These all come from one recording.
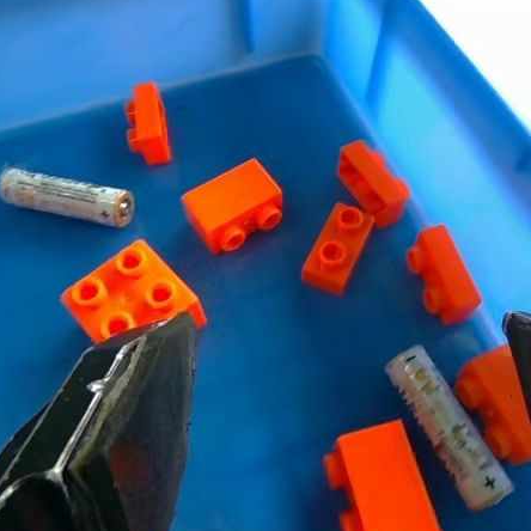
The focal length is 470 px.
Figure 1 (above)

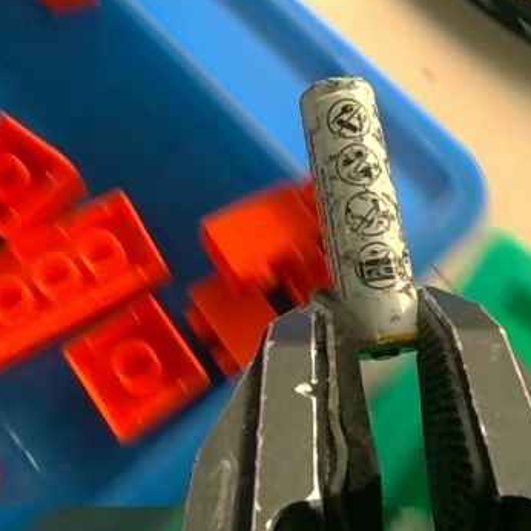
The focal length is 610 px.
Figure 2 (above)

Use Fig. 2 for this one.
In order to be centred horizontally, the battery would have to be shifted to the left.
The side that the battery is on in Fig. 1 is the right.
